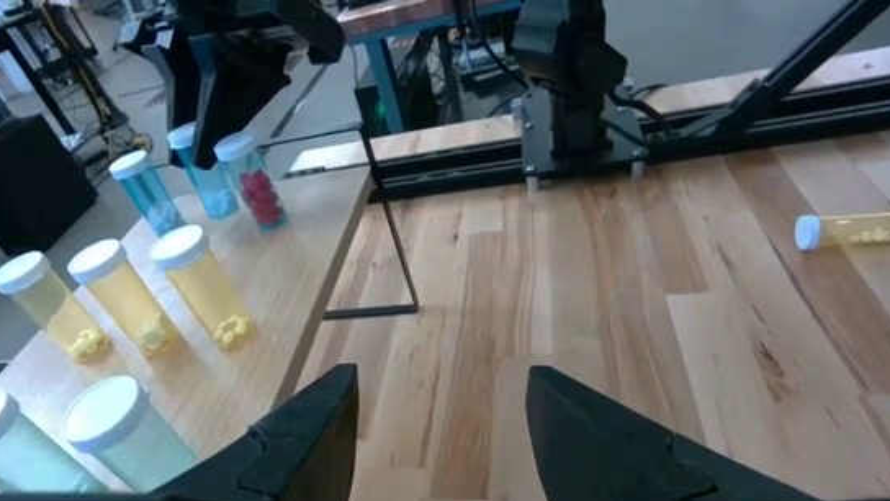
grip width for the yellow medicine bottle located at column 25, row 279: 0.026 meters.
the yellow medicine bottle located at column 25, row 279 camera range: 0.267 meters.
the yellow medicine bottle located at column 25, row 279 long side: 0.068 meters.
